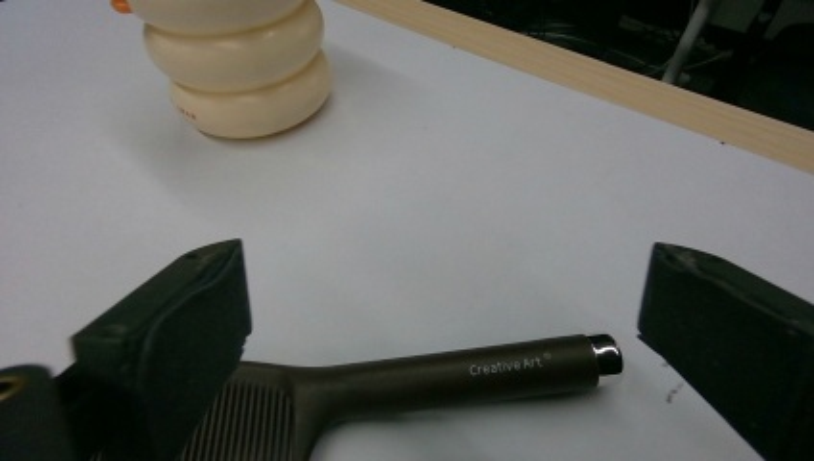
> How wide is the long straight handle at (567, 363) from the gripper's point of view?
0.6 inches
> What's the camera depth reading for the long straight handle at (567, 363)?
5.6 inches
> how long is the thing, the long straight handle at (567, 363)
4.0 inches
